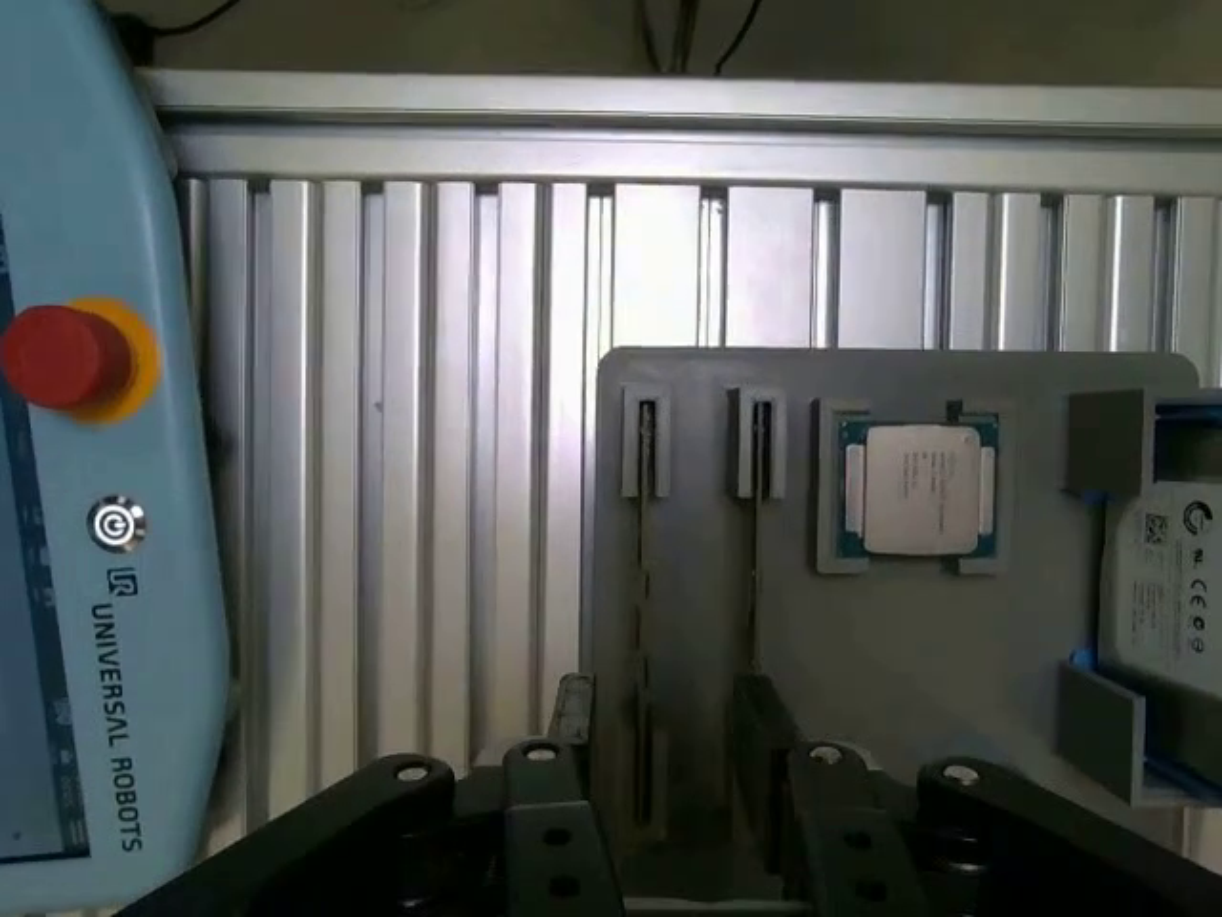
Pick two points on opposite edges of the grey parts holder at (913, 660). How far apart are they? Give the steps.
Actual size ≈ 17.5 cm
Opposite edges: (587, 602), (1093, 602)
Size in the image = 1093 - 587 = 506 px
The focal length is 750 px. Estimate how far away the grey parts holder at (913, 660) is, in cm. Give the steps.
Depth = focal length · actual size / size in the image = 750 · 17.5 / 506 = 25.9 cm
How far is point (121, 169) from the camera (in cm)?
21.9
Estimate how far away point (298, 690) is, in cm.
26.6
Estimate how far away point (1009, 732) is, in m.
0.26
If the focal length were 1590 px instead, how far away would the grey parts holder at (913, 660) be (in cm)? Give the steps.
Depth = focal length · actual size / size in the image = 1590 · 17.5 / 506 = 55.0 cm
